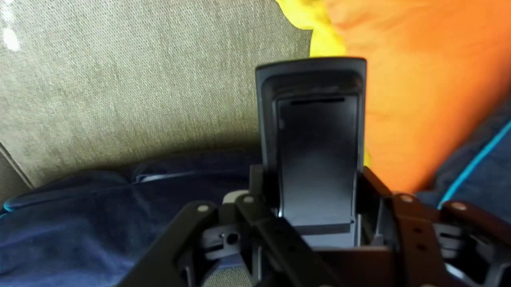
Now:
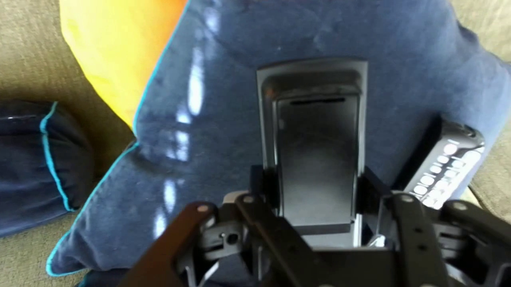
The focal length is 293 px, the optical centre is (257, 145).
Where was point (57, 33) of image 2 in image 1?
hidden
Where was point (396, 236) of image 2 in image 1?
on the gripper
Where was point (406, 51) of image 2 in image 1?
out of view
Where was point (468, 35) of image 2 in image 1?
out of view
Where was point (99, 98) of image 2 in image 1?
hidden
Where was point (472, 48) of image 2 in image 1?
out of view
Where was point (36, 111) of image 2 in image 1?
hidden
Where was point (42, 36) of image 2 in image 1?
hidden
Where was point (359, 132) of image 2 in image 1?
moved
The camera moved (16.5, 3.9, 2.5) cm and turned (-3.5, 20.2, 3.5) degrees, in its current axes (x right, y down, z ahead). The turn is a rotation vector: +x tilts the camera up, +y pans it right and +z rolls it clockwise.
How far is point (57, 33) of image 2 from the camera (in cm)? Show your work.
In image 1: hidden, so can't triangulate
Estimated depth ~ 39.1 cm
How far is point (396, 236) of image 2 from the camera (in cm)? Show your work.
In image 1: it moves with the camera, so can't triangulate
Estimated depth ~ 9.7 cm
